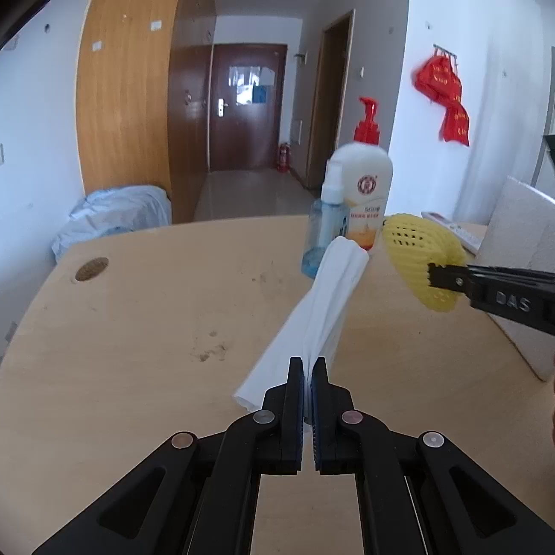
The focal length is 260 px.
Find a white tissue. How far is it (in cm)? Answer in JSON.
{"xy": [309, 334], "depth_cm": 12.1}
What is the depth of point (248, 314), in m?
0.238
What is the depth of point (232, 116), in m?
2.916
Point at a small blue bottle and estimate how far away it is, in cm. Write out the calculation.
Position in the image: (328, 216)
Edges: (309, 218), (347, 224)
Size in pixels = √((347 − 309)² + (224 − 218)²) = 38 px
True size ≈ 3.9 cm
Distance from the camera = focal length × true size / size in pixels = 260 × 3.9 / 38 = 26.7 cm
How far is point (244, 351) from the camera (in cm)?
20.7
